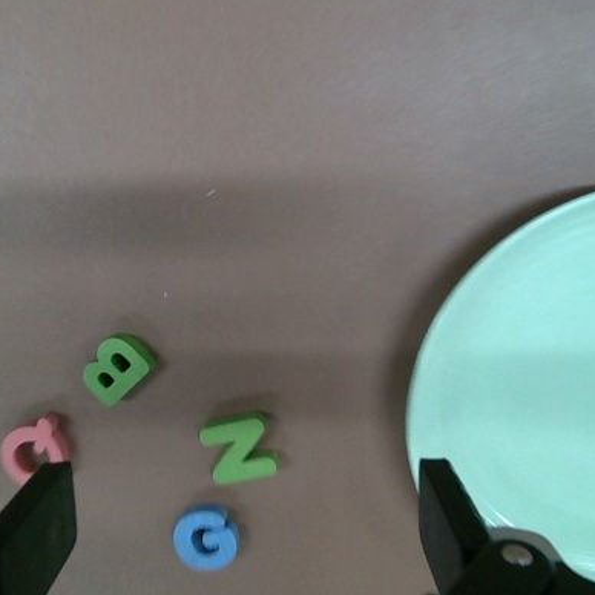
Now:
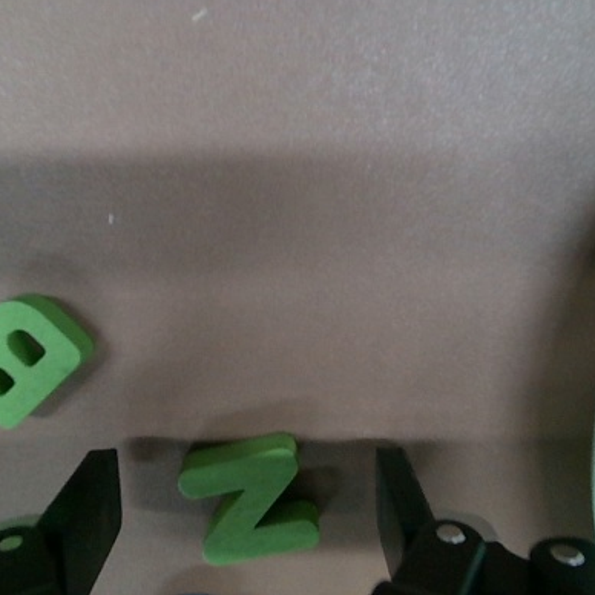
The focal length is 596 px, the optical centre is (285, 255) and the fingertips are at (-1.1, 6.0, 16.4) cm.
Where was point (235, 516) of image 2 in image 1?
[230, 455]
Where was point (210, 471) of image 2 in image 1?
[217, 429]
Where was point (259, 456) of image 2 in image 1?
[243, 422]
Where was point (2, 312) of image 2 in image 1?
[108, 343]
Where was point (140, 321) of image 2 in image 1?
[181, 349]
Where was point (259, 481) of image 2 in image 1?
[243, 436]
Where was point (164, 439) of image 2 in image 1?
[193, 412]
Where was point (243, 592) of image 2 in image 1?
[236, 501]
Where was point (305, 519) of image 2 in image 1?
[269, 456]
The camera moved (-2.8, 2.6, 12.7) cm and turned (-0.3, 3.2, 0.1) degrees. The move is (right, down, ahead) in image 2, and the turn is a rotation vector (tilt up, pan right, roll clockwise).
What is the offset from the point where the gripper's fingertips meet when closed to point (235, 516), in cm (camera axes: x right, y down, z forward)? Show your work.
Same point in image 1: (230, 455)
Lens distortion: small
Corrected for the turn = (230, 455) rotated by (0.3, -3.2, -0.1) degrees = (197, 453)
Parallax in y = 453 - 516 = -63 px
Pixels from centre = 453 - 255 = 198 px
Depth = (focal length · move down - pixels from centre · move ahead) / parallax = (596 · 2.6 - 198 · 12.7) / (-63) = (1549.6 - 2514.6) / (-63) = -965 / (-63) = 15.3 cm
Right of the camera = (x - centre x) · depth / focal length = (235 - 285) · 15.3 / 596 = -1.3 cm
Down from the camera = (y - centre y) · depth / focal length = (516 - 255) · 15.3 / 596 = 6.7 cm
Offset = (right, down, depth) - fingertips = (-1.3, 6.7, 15.3) - (-1.1, 6.0, 16.4) = (-0.2, 0.7, -1.1) cm
Would closing now pinch that exact spot? yes
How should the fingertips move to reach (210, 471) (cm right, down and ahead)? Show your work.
Same point in image 1: (217, 429)
Lens distortion: small
Corrected for the turn = (217, 429) rotated by (0.3, -3.2, -0.1) degrees = (183, 427)
Parallax in y = 427 - 471 = -44 px
Pixels from centre = 427 - 255 = 172 px
Depth = (focal length · move down - pixels from centre · move ahead) / parallax = (596 · 2.6 - 172 · 12.7) / (-44) = (1549.6 - 2184.4) / (-44) = -634.8 / (-44) = 14.4 cm
Right of the camera = (x - centre x) · depth / focal length = (210 - 285) · 14.4 / 596 = -1.8 cm
Down from the camera = (y - centre y) · depth / focal length = (471 - 255) · 14.4 / 596 = 5.2 cm
Offset = (right, down, depth) - fingertips = (-1.8, 5.2, 14.4) - (-1.1, 6.0, 16.4) = (-0.7, -0.8, -2.0) cm
Would closing now pinch that exact spot? yes
